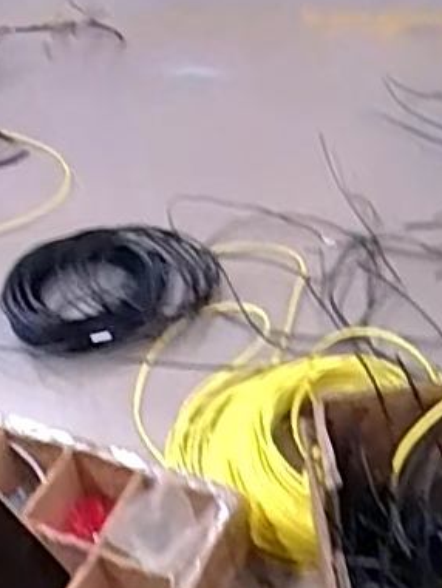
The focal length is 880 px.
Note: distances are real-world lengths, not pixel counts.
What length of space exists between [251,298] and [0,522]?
18.03 inches

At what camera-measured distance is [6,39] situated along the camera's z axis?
160.2 cm

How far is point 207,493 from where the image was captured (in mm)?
794

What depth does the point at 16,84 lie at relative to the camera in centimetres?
157.7

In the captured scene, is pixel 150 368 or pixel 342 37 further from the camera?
pixel 342 37

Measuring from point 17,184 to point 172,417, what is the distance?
49.3cm

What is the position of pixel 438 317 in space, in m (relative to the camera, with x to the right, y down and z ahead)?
(0.260, 0.027, 1.062)

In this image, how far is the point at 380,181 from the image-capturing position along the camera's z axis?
1317mm

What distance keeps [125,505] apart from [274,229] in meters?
0.520

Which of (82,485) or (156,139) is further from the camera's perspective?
(156,139)

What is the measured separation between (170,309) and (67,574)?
379 mm

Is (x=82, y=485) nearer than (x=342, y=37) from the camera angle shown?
Yes

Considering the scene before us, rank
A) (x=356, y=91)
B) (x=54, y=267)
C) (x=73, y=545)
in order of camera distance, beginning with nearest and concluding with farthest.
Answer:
1. (x=73, y=545)
2. (x=54, y=267)
3. (x=356, y=91)

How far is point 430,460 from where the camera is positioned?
672 millimetres

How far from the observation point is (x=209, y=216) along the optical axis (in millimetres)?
1228

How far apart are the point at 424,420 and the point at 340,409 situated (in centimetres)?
6.3

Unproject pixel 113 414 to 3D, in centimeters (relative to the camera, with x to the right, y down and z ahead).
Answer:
(-11.8, 13.1, 99.0)

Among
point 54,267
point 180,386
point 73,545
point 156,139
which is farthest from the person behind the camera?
point 156,139

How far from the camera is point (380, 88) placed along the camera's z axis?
4.613ft

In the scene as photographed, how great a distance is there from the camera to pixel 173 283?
113.0 cm

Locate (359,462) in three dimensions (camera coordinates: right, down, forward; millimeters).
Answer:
(107, 128, 694)

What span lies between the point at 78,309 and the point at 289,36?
0.682m

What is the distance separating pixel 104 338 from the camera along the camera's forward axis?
40.64 inches
